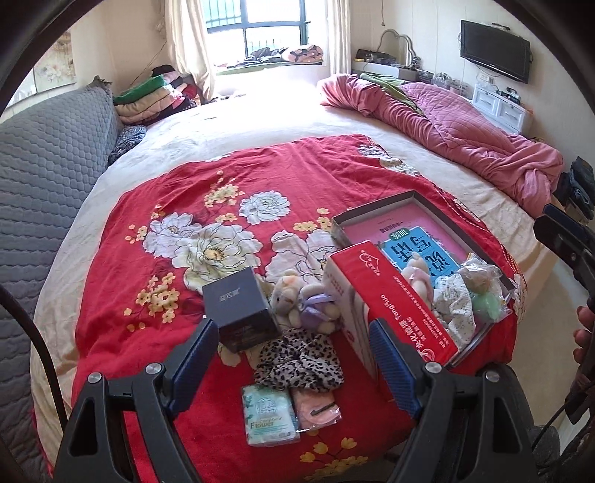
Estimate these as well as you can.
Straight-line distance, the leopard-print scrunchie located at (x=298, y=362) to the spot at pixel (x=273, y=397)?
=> ~51 millimeters.
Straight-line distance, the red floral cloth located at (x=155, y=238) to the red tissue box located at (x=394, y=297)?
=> ~468 millimeters.
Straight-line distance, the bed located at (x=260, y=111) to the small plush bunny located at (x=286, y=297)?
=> ~1092 millimeters.
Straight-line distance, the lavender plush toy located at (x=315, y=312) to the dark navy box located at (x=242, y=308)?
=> ~86 millimeters.
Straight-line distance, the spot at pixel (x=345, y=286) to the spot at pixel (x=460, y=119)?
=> ~893 millimeters.
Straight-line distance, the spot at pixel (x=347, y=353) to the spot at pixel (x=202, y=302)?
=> ~228 millimeters.
